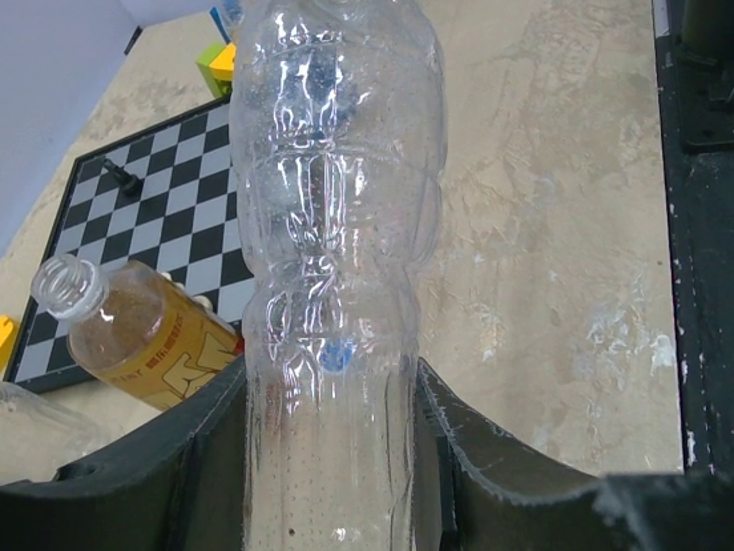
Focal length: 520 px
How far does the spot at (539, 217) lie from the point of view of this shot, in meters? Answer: approx. 0.382 m
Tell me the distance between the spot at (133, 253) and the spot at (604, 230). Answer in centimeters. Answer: approx. 41.0 cm
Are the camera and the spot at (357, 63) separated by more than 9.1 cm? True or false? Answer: true
